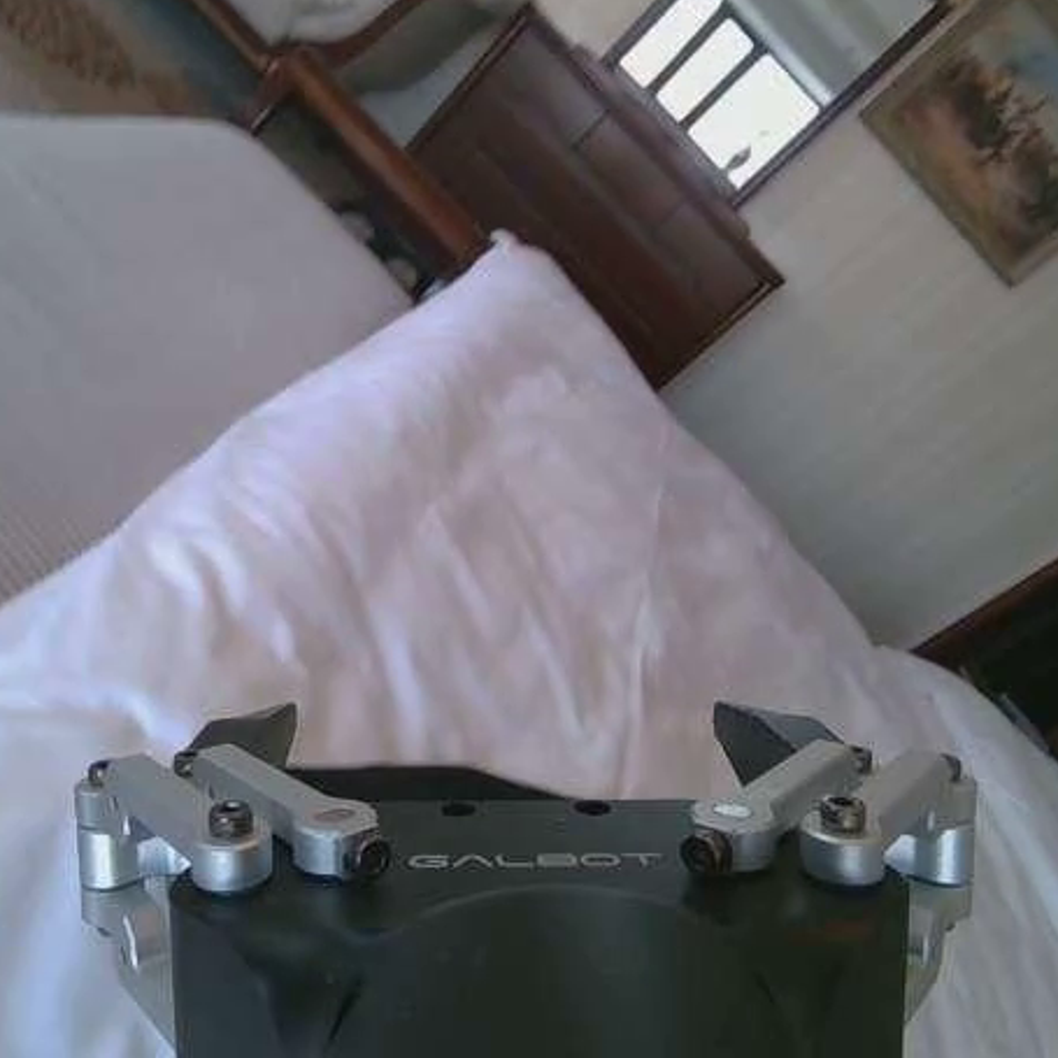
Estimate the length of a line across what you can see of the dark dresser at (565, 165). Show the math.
True size: about 113.1 cm
Opposite edges: (471, 75), (732, 324)
Size in pixels = sqrt((732 - 471)^2 + (324 - 75)^2) = 361 px
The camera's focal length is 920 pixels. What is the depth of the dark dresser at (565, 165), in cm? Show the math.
Depth = focal length * true size / size in pixels = 920 * 113.1 / 361 = 288.2 cm
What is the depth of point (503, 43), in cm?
277.2
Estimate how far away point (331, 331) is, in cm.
121.3
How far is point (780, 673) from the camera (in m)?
1.02
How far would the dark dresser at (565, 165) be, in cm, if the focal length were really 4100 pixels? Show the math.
Depth = focal length * true size / size in pixels = 4100 * 113.1 / 361 = 1284.5 cm
